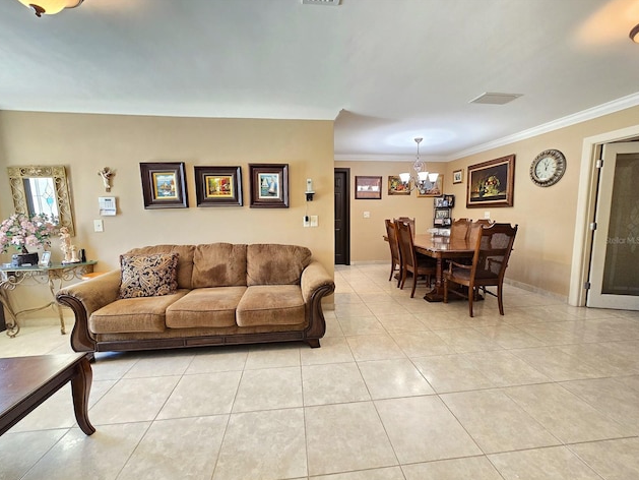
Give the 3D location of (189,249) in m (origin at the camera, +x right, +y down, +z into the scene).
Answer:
(-1.42, 0.11, 2.81)

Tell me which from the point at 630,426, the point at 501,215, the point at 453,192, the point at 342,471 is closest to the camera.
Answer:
the point at 342,471

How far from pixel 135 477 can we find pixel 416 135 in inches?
182

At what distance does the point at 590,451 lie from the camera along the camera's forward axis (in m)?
1.32

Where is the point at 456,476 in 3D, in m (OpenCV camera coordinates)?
(0.63, 1.09, 1.20)

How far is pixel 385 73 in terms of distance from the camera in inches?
85.3

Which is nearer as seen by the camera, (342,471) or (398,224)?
(342,471)

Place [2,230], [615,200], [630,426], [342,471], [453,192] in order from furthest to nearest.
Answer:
[453,192], [615,200], [2,230], [630,426], [342,471]

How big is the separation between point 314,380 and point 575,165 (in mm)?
4026

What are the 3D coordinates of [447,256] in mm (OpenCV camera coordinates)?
(1595, 209, 3225)

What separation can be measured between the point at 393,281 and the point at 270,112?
324cm

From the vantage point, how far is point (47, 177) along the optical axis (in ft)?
8.86

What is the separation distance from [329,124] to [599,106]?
301cm

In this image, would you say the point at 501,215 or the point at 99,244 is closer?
the point at 99,244

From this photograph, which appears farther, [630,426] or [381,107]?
[381,107]

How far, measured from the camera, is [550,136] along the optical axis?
11.7 feet

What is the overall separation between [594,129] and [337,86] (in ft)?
10.2

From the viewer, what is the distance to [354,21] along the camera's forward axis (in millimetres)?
1566

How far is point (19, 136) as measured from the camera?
2.64 m

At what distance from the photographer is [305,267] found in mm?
2858

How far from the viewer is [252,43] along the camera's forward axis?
1.76m

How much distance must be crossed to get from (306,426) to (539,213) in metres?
4.23

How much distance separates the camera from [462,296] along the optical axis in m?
3.36
